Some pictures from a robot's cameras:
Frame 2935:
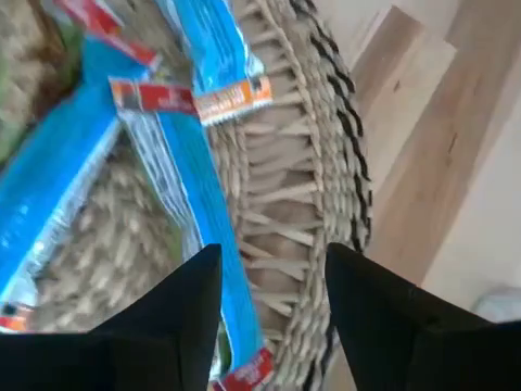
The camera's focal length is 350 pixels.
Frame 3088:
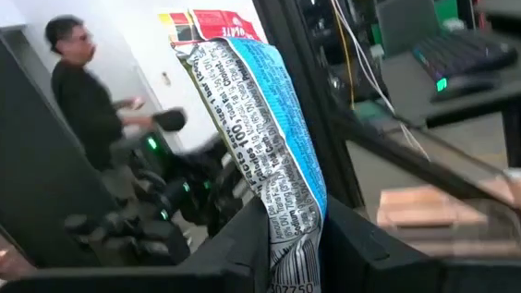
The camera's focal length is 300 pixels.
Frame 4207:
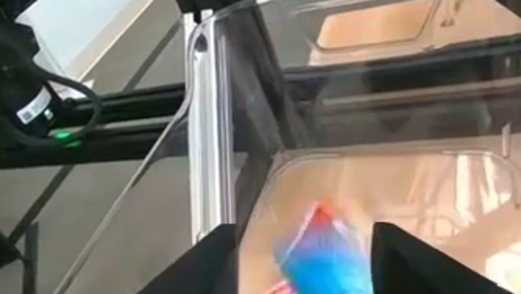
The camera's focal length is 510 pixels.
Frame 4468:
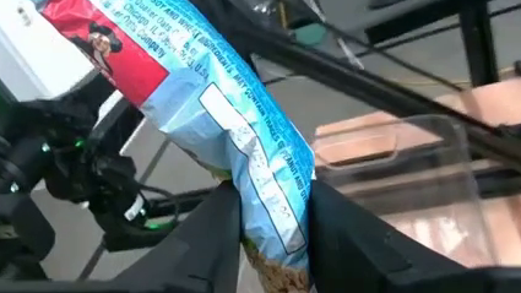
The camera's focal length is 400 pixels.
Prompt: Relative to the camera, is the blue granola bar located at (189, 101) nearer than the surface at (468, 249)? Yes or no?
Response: yes

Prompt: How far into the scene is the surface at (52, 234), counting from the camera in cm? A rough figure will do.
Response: 33

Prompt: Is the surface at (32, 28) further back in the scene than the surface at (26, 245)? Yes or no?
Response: yes

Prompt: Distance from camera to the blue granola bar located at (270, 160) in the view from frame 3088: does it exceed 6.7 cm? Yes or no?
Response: yes

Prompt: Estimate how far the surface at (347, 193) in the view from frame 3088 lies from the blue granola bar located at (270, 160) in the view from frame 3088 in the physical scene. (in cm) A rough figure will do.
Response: 31

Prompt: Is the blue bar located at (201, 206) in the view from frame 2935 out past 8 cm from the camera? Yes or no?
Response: yes

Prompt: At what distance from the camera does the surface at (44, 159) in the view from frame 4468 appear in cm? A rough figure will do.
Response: 41

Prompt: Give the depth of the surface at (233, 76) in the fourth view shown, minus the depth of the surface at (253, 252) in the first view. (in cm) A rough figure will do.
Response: -6

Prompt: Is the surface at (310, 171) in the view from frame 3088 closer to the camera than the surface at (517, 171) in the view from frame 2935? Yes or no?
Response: yes

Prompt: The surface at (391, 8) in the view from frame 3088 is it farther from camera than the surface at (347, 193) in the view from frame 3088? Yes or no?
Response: yes

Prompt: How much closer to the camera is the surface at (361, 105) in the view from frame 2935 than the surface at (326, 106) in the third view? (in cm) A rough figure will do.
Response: 15

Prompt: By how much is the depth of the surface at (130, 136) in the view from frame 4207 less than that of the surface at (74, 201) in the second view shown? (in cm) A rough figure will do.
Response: 99

